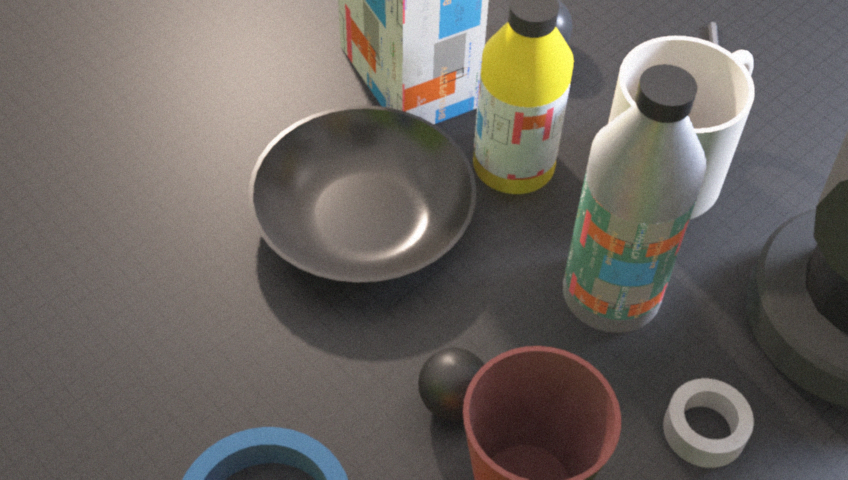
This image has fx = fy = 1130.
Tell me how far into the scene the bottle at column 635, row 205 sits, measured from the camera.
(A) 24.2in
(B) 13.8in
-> A
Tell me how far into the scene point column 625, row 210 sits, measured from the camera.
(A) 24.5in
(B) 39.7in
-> A
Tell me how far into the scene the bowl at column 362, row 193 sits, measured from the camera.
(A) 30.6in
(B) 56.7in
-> A
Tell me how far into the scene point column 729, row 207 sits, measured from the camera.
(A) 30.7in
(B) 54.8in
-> A
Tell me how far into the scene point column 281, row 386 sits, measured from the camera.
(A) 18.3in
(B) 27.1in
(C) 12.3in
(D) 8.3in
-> B
